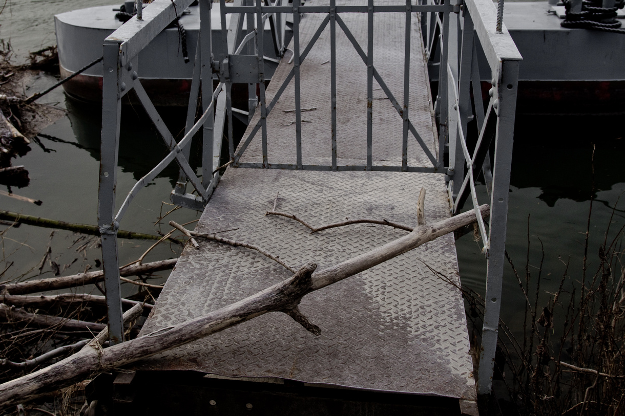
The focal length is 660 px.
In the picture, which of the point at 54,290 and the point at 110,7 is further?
the point at 110,7

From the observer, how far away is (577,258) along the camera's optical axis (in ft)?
21.3

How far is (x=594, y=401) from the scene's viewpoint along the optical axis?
311cm

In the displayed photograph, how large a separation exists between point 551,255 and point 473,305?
110 inches

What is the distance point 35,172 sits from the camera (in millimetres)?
8590

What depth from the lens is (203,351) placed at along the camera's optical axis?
3.16 metres

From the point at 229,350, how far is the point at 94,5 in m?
13.6

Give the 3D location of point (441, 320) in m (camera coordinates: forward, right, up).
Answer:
(3.34, 0.64, -0.56)

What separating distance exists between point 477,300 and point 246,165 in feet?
7.61

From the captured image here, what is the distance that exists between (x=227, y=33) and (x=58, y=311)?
2555 mm

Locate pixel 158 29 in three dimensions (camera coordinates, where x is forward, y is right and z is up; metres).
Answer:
(3.18, -0.75, 0.87)

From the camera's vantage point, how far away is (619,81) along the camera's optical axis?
8350 millimetres

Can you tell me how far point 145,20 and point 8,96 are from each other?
793 centimetres

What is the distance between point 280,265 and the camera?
3.78m

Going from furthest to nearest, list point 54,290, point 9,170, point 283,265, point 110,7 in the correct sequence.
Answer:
point 110,7, point 9,170, point 54,290, point 283,265

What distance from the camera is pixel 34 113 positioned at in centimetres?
1002

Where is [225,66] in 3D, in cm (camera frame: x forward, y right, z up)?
(434, -57, 93)

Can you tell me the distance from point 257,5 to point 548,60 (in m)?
5.24

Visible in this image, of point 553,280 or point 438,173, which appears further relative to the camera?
point 553,280

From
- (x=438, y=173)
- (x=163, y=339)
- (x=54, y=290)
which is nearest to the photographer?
(x=163, y=339)

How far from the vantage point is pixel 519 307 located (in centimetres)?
584

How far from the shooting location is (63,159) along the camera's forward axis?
896cm
